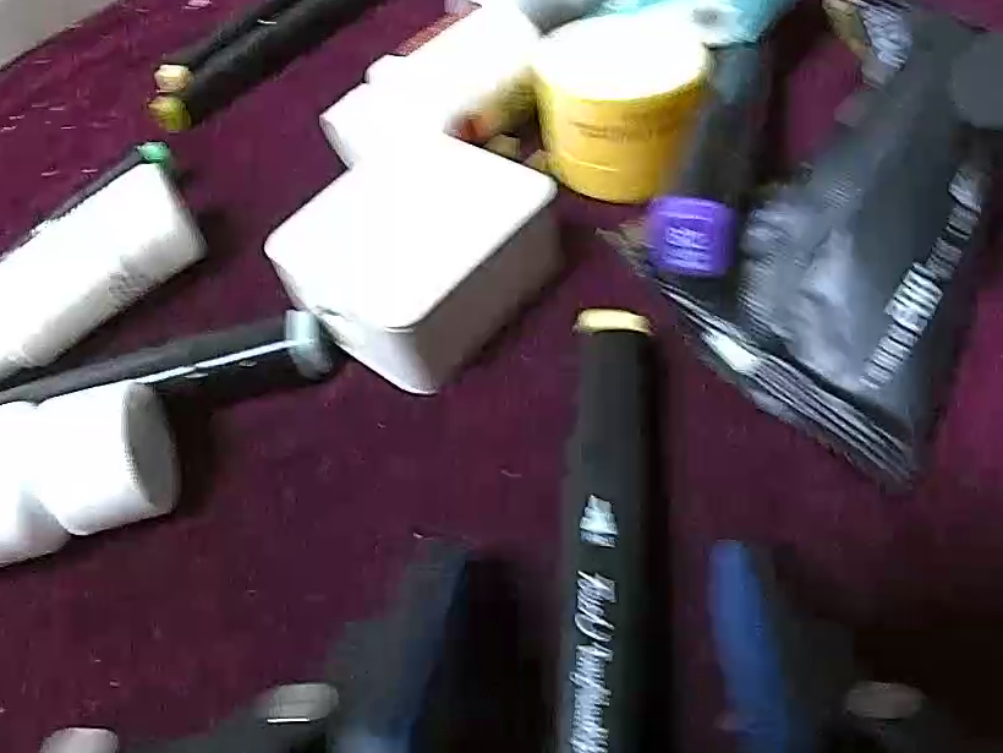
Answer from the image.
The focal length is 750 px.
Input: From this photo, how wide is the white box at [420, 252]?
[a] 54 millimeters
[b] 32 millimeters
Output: a
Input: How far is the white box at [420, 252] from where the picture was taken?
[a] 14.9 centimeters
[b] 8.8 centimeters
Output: a
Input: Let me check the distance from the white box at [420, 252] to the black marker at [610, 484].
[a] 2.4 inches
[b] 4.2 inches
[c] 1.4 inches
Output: a
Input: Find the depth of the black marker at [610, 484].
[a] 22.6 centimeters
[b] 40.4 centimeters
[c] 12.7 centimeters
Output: c
